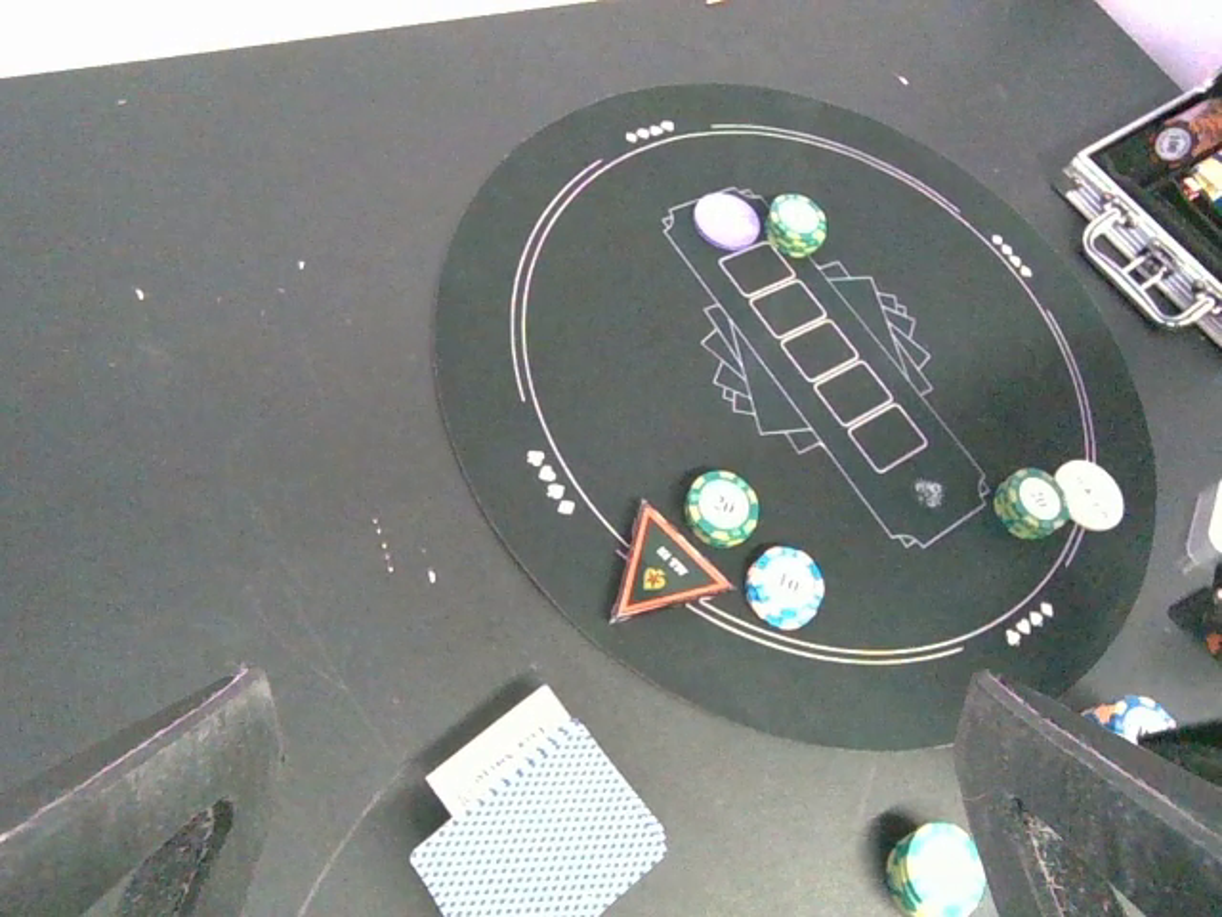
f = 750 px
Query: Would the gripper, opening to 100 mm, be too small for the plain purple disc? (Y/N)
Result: N
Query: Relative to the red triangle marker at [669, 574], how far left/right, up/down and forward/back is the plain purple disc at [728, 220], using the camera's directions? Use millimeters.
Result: Right by 50 mm, up by 223 mm, forward by 121 mm
